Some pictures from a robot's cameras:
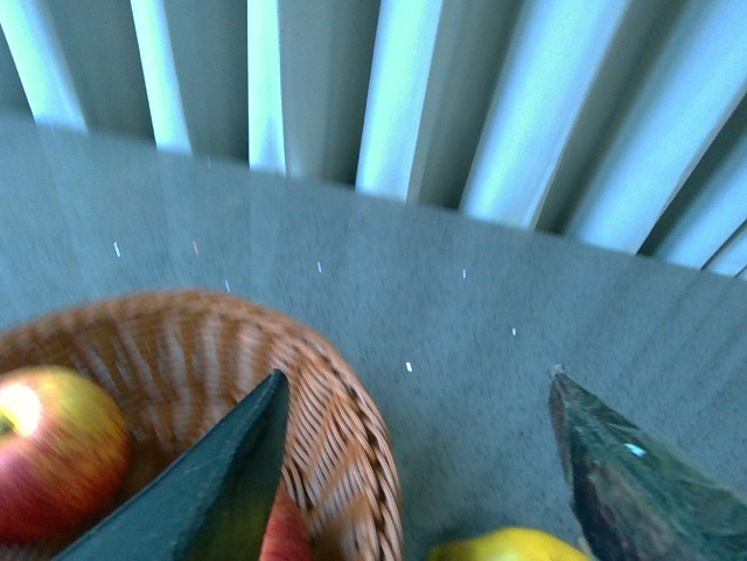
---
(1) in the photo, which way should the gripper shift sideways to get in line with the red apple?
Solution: Left
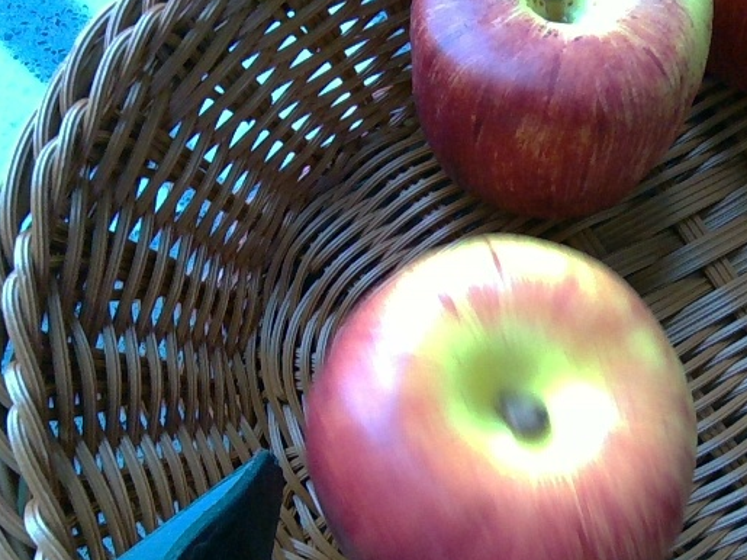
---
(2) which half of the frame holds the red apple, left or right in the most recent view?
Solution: Right
